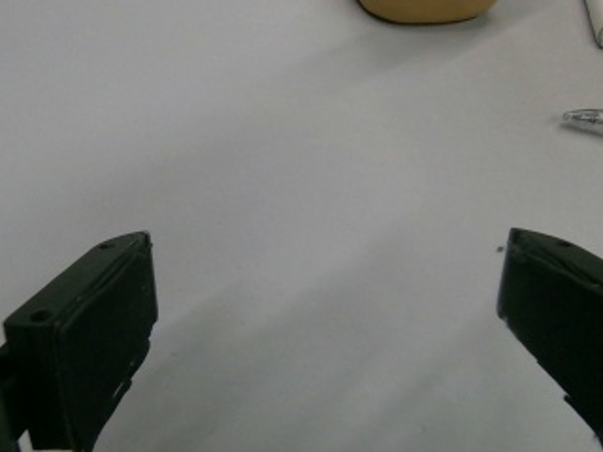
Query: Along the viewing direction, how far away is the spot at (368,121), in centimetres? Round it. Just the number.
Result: 18
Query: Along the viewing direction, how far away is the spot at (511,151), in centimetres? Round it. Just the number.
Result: 18
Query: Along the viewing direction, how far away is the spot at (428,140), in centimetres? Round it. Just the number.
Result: 17
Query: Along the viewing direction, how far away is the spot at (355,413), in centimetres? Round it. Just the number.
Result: 12
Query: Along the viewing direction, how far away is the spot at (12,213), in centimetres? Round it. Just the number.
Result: 14
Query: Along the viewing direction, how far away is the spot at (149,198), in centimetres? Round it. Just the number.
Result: 14
